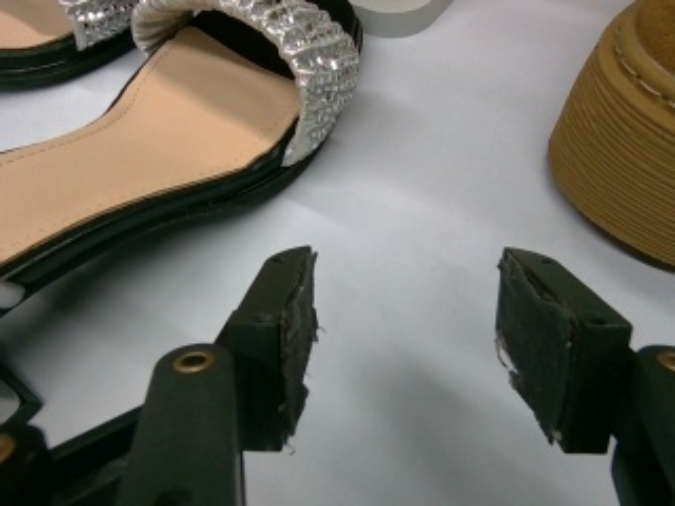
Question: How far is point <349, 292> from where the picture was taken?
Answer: Depth: 143 mm.

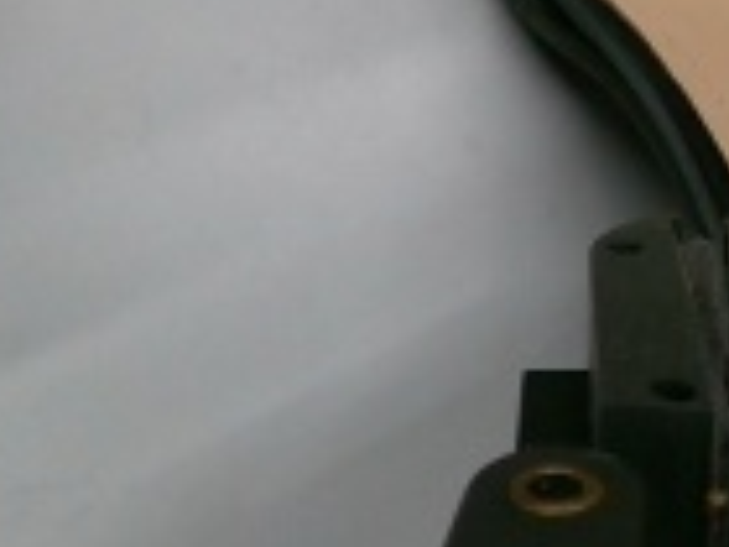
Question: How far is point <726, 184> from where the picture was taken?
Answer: Depth: 117 mm.

